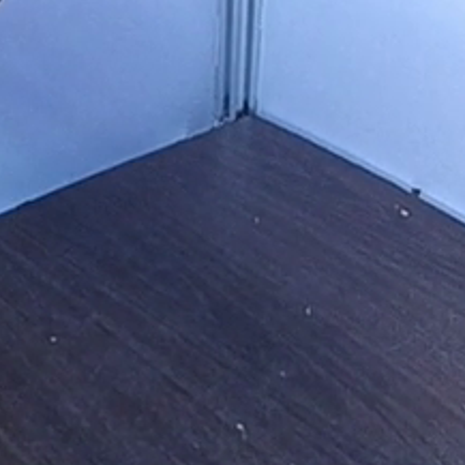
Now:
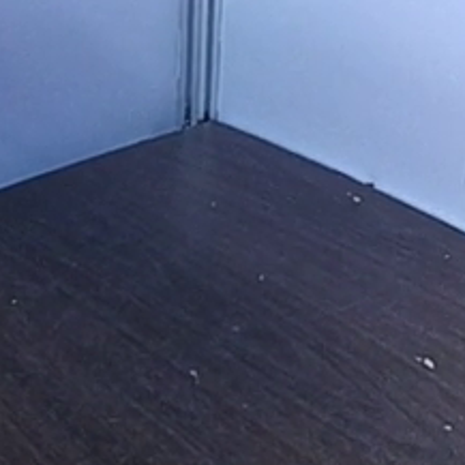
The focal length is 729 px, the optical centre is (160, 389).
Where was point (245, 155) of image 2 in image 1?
[288, 158]
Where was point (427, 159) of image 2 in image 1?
out of view
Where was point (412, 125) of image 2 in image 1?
[463, 134]
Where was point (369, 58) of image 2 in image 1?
[420, 61]
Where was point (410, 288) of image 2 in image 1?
[459, 322]
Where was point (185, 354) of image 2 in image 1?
[231, 404]
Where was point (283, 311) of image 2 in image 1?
[331, 352]
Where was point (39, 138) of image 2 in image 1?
[73, 138]
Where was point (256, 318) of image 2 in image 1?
[303, 360]
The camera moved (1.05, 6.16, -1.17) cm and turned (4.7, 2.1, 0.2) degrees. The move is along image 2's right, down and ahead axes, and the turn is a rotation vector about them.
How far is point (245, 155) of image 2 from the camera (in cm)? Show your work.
Same point in image 1: (288, 158)
Lens distortion: too large to triangulate
Depth ≈ 64.1 cm
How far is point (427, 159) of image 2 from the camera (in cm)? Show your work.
Same point in image 1: out of view, so can't triangulate
Depth ≈ 57.7 cm
